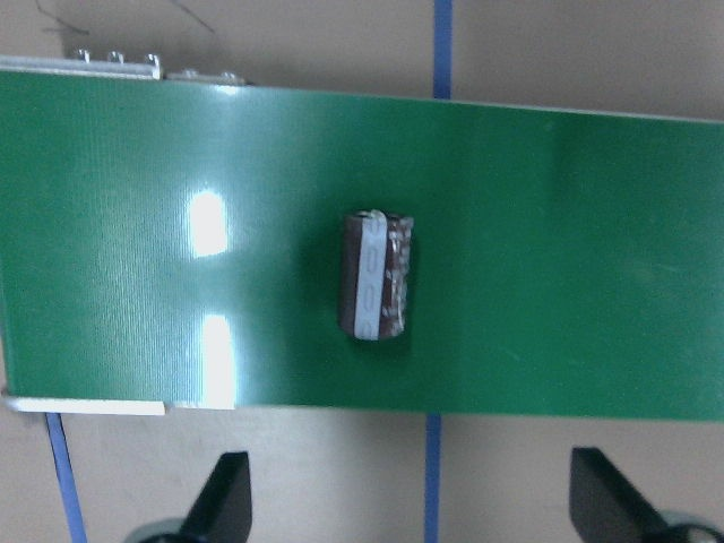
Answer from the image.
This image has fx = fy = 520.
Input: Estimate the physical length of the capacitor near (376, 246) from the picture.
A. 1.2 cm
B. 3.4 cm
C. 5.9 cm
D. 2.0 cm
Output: C. 5.9 cm
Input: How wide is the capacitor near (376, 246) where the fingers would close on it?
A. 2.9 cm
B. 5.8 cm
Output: A. 2.9 cm
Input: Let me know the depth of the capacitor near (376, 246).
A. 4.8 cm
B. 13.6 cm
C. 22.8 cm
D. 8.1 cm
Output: C. 22.8 cm
